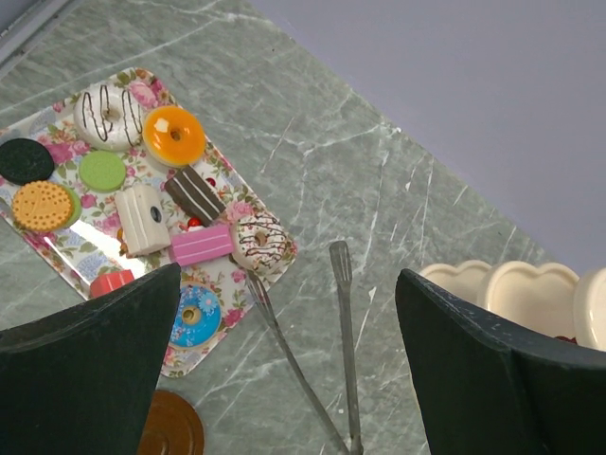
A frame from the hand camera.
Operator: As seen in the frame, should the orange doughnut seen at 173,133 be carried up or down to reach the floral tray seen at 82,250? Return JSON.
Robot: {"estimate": "down"}
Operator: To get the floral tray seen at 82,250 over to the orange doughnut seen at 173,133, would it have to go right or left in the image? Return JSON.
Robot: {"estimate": "right"}
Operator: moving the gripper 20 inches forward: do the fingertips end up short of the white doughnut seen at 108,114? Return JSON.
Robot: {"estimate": false}
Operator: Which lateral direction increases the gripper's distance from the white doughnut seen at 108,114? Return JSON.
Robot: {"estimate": "right"}
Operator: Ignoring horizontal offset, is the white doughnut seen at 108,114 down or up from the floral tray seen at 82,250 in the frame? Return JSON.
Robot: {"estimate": "up"}
